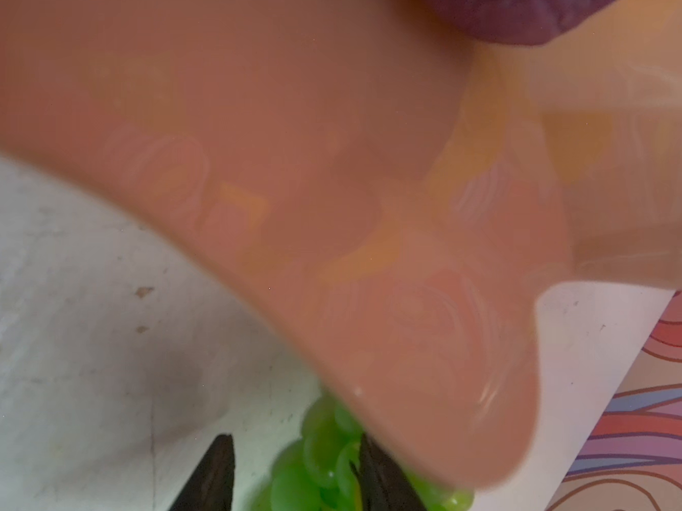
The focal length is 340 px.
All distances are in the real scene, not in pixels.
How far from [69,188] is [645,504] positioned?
598 millimetres

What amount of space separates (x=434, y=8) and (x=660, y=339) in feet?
1.894

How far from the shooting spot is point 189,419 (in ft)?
0.320

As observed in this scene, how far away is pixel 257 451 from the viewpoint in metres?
0.118

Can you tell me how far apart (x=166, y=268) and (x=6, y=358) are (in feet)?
0.120

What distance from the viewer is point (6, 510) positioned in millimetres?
74

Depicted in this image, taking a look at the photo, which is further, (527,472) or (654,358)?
(654,358)

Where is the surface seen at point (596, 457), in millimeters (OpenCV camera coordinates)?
(312, 234, 466)

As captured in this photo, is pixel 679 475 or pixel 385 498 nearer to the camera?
pixel 385 498

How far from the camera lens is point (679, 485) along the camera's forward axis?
16.61 inches

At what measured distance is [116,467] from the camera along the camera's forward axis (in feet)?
0.288

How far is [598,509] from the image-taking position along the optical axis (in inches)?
17.48

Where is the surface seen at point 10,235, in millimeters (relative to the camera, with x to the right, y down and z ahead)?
(-65, -4, 60)

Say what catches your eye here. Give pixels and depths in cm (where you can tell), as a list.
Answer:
- bowl (198, 137)
- grapes (305, 503): 11.4 cm

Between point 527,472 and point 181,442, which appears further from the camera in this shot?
point 527,472

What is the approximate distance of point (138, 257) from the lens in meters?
0.076

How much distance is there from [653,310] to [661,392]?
126mm

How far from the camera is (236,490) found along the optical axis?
11.8 centimetres
